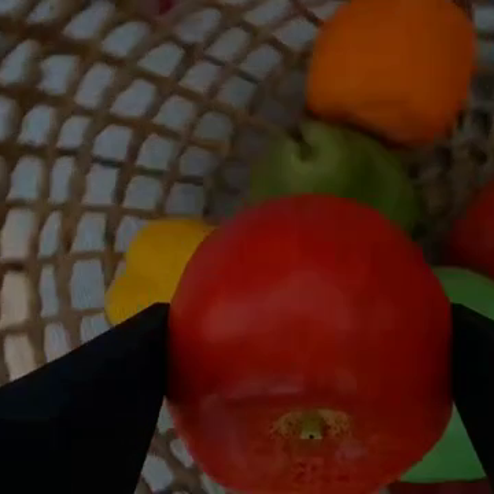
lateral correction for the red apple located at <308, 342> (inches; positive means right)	-0.1
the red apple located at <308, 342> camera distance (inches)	3.7
